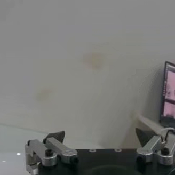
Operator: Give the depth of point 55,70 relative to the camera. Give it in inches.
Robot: 25.8
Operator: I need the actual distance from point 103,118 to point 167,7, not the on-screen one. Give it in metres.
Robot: 0.527
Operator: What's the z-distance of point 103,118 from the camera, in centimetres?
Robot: 72.4
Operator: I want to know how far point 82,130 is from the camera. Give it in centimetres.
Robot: 70.9
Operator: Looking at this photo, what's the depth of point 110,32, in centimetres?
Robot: 68.1
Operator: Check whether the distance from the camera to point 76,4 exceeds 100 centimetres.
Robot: no
